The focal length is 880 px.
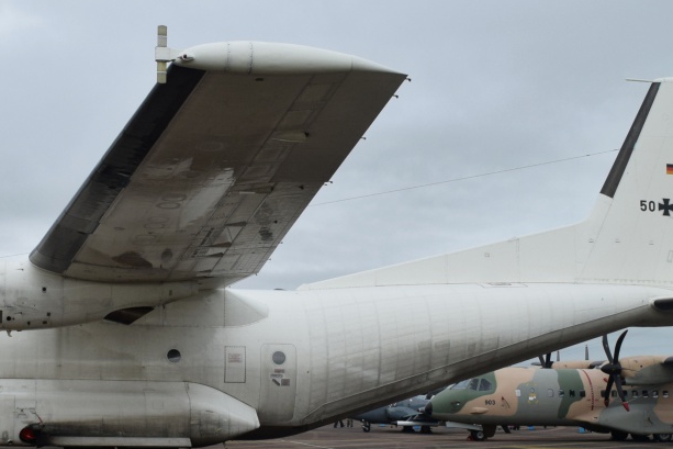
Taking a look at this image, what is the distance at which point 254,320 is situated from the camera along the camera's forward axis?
15.9 meters

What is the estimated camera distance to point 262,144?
32.8 feet

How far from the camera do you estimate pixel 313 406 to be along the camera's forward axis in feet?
52.5

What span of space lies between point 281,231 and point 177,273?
6.76ft

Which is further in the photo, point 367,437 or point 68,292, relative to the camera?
point 367,437

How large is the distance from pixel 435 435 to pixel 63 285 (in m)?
26.2

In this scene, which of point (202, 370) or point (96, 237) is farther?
point (202, 370)

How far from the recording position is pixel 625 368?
30.6m

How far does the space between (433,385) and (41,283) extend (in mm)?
7677

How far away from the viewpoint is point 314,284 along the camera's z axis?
17.2 meters

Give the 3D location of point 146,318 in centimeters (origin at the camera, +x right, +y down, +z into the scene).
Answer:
(-331, 163, 1506)

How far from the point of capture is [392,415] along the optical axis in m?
42.7

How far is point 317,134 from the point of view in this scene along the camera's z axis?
9922mm

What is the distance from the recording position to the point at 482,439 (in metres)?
32.0

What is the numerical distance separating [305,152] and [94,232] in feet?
10.9

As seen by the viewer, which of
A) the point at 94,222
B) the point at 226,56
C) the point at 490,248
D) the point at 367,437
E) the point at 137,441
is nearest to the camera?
the point at 226,56

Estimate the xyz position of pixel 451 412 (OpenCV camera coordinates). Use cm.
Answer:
(375, 620, 2934)

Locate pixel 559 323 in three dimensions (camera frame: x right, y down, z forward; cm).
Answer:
(409, 187, 1699)

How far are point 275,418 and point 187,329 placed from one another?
233 centimetres

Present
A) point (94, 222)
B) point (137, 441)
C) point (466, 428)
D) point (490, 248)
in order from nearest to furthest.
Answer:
point (94, 222) → point (137, 441) → point (490, 248) → point (466, 428)

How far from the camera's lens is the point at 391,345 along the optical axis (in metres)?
16.1

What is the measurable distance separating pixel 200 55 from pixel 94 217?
14.3 feet

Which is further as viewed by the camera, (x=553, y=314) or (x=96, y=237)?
(x=553, y=314)
